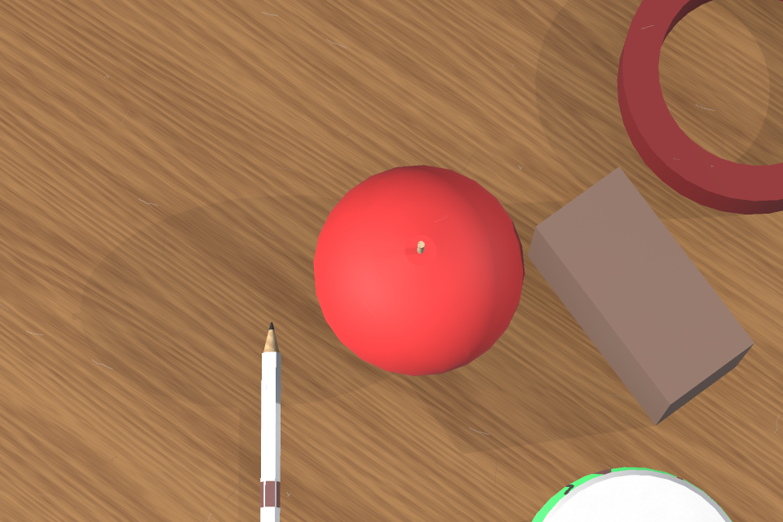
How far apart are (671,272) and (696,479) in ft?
0.295

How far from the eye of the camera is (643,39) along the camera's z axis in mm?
1086

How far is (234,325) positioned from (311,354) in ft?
0.106

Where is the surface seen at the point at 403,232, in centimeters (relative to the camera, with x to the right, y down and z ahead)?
(0.4, -1.0, 102.0)

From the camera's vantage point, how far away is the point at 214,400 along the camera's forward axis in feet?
3.544

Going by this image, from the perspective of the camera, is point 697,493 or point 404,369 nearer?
point 697,493

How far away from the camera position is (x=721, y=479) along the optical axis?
3.529 feet

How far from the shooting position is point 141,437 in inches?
42.41

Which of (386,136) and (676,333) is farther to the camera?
(386,136)

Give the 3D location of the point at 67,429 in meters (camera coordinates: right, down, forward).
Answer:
(-0.125, 0.065, 1.078)

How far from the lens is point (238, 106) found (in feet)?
3.622

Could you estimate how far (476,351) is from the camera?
3.412ft

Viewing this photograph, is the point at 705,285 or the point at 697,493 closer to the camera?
the point at 697,493

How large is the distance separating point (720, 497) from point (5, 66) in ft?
1.074

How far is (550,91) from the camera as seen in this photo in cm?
110.6

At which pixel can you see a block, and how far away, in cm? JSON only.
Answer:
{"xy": [638, 295], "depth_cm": 103.5}

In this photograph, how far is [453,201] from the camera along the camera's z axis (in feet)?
3.371

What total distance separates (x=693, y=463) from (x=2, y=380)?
0.882 ft
